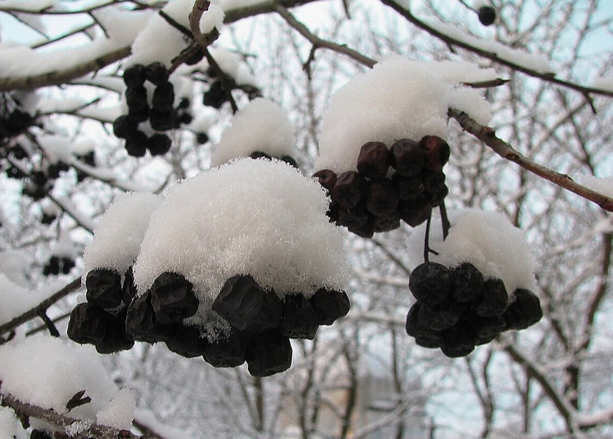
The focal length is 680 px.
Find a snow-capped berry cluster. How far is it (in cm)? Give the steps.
Location: (388, 186)
Opposite edges: (328, 211), (448, 158)
Apparent span = sqrt((448 - 328)**2 + (211 - 158)**2) = 131 px
Physical span ~ 2.5 cm
Distance from the camera = focal length * physical span / apparent span = 680 * 2.5 / 131 = 13.0 cm
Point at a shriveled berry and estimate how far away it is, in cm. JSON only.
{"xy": [247, 304], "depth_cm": 9.2}
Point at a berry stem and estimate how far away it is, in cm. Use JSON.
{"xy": [444, 220], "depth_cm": 14.3}
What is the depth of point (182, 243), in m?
0.10
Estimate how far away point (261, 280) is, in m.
0.10
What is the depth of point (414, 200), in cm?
13.1
